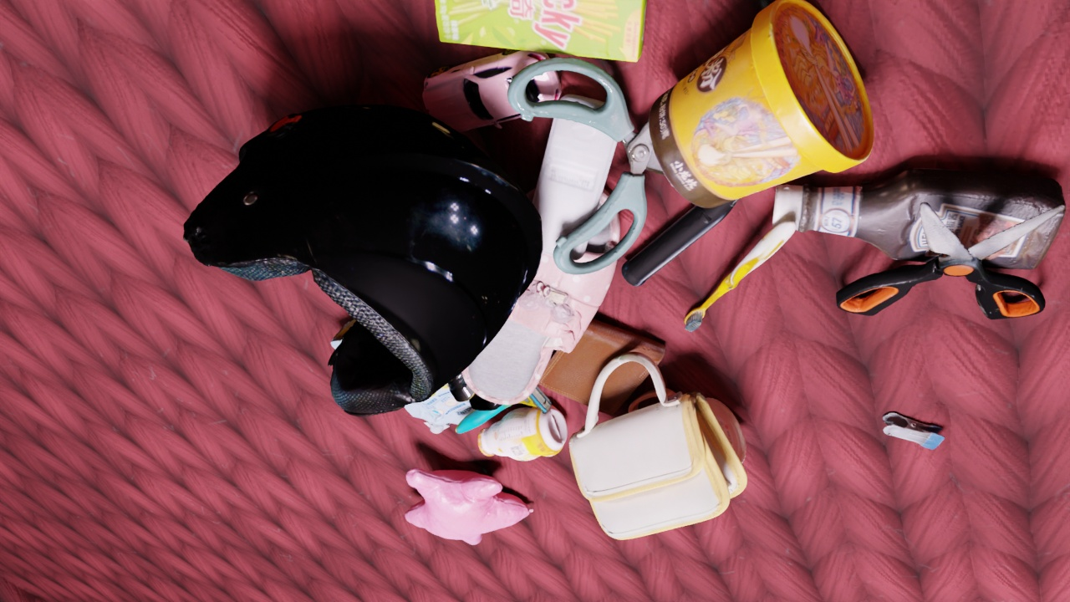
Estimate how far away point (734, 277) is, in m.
0.663
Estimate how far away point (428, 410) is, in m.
0.880
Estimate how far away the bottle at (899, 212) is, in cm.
59.1
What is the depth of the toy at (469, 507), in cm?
106.1
